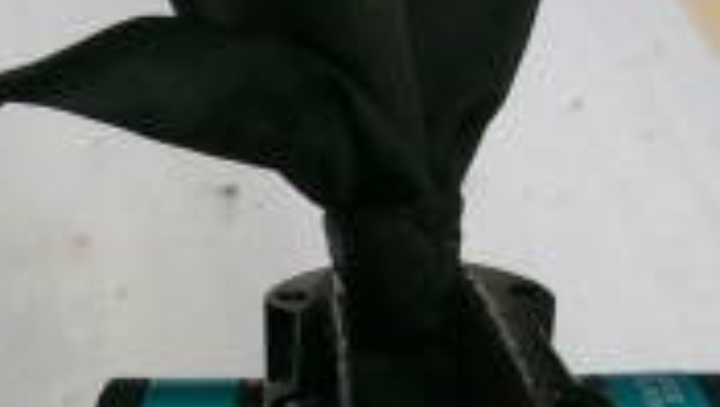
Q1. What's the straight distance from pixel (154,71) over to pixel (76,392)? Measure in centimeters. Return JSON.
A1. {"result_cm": 15.6}

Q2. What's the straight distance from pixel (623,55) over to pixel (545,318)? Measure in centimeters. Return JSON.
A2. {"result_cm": 32.0}

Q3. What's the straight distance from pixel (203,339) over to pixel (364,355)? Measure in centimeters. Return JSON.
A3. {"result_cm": 16.0}

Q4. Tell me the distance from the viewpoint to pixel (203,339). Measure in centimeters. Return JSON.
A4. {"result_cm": 24.9}

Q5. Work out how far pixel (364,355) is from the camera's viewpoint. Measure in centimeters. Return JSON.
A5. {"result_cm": 9.7}

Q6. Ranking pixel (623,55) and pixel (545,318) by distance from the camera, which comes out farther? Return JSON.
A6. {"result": "pixel (623,55)"}

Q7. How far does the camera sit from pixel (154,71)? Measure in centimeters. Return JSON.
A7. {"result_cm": 9.5}

